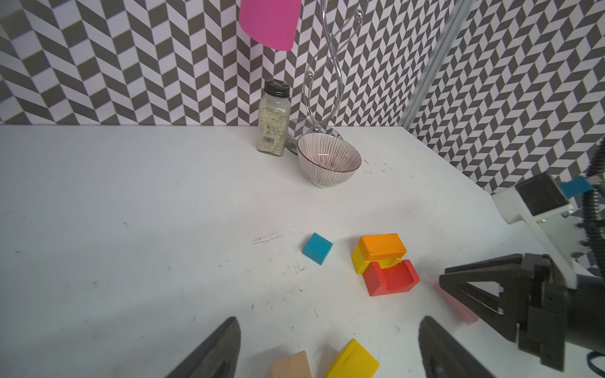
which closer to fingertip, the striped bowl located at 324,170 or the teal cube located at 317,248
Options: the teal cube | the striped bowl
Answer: the teal cube
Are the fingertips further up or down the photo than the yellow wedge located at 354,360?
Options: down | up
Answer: up
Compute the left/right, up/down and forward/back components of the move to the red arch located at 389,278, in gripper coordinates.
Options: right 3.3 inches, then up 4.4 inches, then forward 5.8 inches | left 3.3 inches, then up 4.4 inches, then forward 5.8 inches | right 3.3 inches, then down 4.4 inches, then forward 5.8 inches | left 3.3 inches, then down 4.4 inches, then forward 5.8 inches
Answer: right 3.3 inches, then down 4.4 inches, then forward 5.8 inches
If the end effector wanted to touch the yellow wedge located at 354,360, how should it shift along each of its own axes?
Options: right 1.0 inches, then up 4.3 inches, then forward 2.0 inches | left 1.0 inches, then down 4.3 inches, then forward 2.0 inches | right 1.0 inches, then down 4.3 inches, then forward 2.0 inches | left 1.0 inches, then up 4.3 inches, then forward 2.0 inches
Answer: right 1.0 inches, then down 4.3 inches, then forward 2.0 inches
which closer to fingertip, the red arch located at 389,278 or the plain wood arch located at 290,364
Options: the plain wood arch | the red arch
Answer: the plain wood arch
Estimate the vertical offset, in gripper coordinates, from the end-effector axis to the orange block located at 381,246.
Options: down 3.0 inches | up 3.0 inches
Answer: down 3.0 inches
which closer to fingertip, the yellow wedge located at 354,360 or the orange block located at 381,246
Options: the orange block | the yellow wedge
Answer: the yellow wedge
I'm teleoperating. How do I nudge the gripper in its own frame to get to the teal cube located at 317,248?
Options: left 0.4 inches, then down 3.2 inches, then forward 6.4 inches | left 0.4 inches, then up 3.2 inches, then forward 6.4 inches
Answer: left 0.4 inches, then down 3.2 inches, then forward 6.4 inches
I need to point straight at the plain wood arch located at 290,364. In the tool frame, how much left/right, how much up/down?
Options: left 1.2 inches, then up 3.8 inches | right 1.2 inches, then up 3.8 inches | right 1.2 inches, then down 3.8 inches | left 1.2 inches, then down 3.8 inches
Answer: left 1.2 inches, then down 3.8 inches
